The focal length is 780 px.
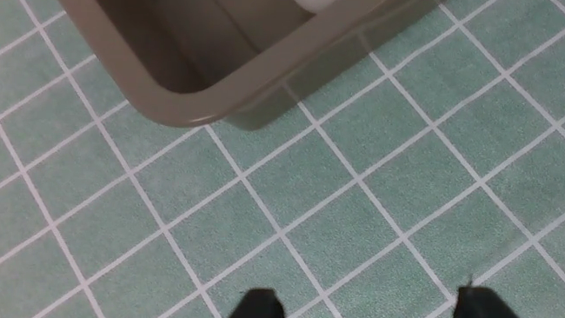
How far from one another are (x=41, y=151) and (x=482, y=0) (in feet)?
0.849

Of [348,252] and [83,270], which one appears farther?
[83,270]

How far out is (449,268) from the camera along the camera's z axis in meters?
0.372

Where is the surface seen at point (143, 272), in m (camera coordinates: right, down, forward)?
(-0.070, 0.058, 0.407)

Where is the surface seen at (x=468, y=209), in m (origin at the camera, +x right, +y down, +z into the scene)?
(0.092, 0.025, 0.381)

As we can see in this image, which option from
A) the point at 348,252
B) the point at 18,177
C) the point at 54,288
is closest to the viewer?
the point at 348,252

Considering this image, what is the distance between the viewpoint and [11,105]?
46.7cm

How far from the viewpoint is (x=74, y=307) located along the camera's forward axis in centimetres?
40.9

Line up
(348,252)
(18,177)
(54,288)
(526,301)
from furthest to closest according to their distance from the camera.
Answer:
(18,177) → (54,288) → (348,252) → (526,301)

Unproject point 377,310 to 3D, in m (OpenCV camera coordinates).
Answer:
(0.045, 0.072, 0.372)

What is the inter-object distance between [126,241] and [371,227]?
128mm

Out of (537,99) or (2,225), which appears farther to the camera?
(2,225)

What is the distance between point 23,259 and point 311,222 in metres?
0.153

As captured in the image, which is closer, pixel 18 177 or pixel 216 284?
pixel 216 284

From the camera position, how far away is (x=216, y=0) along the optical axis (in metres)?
0.462

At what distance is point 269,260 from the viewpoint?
0.394 m

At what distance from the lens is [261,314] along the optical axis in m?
0.104

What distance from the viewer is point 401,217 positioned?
0.388 metres

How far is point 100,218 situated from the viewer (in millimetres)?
425

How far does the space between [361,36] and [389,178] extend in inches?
2.90

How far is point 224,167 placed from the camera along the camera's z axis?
0.421 metres

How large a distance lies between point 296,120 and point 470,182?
0.324 ft

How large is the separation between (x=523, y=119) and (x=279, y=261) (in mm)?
144
